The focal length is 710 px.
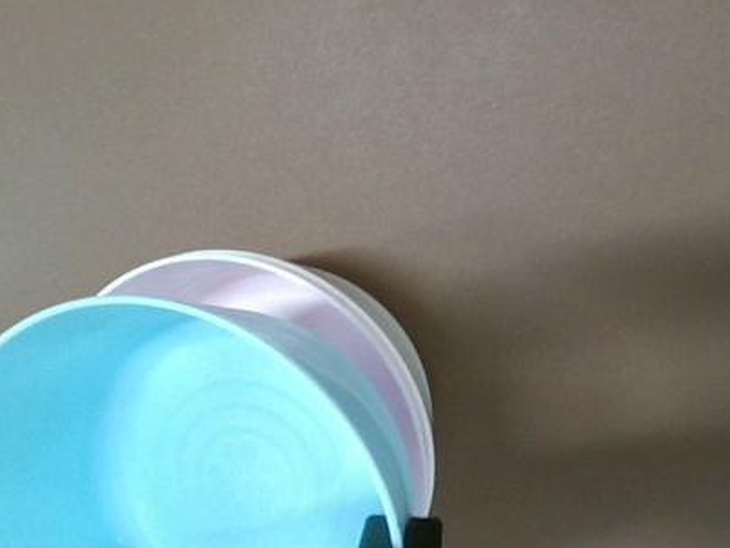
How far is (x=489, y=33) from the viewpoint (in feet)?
0.707

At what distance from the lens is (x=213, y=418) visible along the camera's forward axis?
7.43 inches

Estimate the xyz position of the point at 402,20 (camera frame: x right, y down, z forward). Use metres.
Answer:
(0.012, -0.079, 0.224)

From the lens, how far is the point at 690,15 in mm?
196

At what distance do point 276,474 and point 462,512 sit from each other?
0.275ft

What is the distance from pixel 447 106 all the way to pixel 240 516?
5.37 inches

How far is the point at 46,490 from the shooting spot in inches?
7.20

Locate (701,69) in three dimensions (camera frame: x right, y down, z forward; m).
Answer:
(0.098, -0.060, 0.197)

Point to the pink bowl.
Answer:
(331,329)

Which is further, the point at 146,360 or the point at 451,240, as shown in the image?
the point at 451,240

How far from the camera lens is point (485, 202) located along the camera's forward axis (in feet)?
0.733

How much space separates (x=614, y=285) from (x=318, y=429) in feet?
0.336

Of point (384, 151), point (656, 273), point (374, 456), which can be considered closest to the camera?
point (374, 456)

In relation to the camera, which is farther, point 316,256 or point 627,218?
point 316,256

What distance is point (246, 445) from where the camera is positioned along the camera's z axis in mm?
189

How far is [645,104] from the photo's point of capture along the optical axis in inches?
8.01

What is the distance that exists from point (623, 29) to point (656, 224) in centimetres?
5.9

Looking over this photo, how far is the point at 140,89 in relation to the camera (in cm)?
25.7
